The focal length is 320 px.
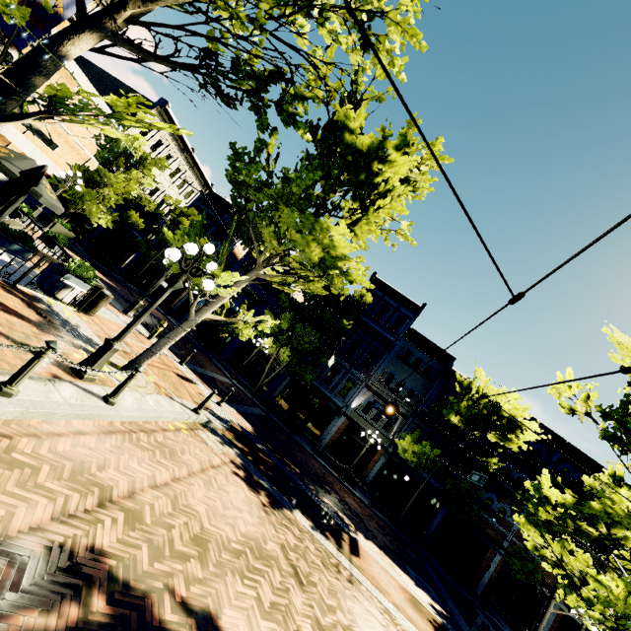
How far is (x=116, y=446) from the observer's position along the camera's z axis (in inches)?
211

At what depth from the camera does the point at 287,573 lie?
588 centimetres

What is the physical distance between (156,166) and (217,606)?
2237 centimetres

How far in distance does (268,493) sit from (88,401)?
5345 mm

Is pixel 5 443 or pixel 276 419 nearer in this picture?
pixel 5 443

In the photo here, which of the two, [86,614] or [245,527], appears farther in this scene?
[245,527]

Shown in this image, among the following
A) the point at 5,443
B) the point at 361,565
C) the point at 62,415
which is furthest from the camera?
the point at 361,565

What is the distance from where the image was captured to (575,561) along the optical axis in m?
8.66

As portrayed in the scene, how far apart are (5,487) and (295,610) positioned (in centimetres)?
453

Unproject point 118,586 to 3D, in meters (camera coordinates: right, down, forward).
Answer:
(-2.04, 2.80, 3.27)

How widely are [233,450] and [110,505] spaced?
5.72 meters

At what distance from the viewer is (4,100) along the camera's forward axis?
11.9 feet

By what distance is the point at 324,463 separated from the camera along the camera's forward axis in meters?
19.9

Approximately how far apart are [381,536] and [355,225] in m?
14.2

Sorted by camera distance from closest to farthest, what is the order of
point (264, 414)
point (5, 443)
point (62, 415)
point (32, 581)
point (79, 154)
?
point (32, 581), point (5, 443), point (62, 415), point (264, 414), point (79, 154)

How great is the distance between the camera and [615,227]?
2.32m

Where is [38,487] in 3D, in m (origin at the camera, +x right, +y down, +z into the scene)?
(-3.13, 1.95, 3.58)

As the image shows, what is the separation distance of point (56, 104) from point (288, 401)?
943 inches

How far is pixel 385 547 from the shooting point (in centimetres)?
1323

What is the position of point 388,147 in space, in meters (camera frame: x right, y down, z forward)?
(1.72, -3.93, 7.38)

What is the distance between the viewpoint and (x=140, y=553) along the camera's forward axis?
3.82 m

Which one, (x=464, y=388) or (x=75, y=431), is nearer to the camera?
(x=75, y=431)

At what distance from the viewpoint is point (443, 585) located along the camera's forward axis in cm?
1535
